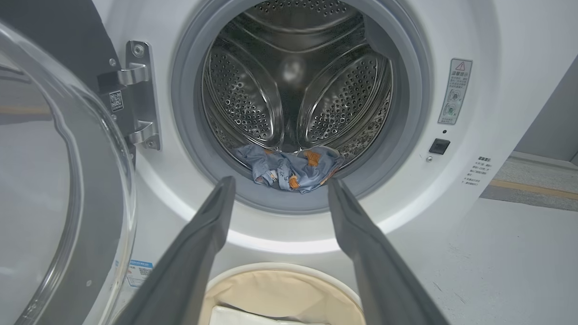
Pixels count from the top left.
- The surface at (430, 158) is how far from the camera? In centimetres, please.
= 33.9
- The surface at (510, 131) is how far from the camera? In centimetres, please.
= 29.6
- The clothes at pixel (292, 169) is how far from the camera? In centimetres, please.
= 44.6
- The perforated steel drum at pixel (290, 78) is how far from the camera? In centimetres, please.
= 62.5
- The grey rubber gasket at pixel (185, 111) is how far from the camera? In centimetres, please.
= 30.6
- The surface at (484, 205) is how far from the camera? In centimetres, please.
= 105.3
